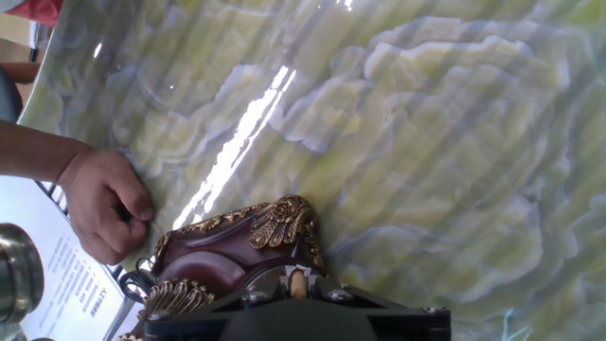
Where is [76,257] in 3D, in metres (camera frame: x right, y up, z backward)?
(-0.295, -0.116, -0.552)

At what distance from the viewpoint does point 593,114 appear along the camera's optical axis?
27.8 cm

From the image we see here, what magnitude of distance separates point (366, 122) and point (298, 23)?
0.362ft

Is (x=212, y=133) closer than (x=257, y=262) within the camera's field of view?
No

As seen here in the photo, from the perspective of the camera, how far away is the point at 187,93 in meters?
0.447

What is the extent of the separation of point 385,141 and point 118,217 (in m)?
0.300

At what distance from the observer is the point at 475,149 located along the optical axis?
0.313 meters

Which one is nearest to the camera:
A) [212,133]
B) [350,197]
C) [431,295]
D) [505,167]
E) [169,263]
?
[505,167]

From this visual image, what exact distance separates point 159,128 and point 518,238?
1.193ft

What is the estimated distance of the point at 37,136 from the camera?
0.456 metres

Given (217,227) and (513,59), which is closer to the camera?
(513,59)

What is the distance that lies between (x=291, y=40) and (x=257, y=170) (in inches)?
4.90

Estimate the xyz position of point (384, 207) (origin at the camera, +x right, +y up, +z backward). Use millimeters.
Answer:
(65, -34, -349)

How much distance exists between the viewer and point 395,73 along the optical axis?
0.339m

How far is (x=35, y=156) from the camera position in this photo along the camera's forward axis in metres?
0.454

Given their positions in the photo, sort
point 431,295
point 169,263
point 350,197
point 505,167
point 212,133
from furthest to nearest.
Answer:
point 212,133 > point 169,263 > point 350,197 > point 431,295 > point 505,167

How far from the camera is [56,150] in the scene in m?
0.464

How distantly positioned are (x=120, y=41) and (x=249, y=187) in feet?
0.786

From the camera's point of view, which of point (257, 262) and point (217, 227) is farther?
point (217, 227)

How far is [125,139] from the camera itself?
497 millimetres

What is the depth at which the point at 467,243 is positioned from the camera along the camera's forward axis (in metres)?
0.319

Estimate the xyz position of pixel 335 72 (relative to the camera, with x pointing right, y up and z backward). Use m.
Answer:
(0.025, 0.080, -0.364)

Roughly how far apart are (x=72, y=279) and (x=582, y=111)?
1.928ft
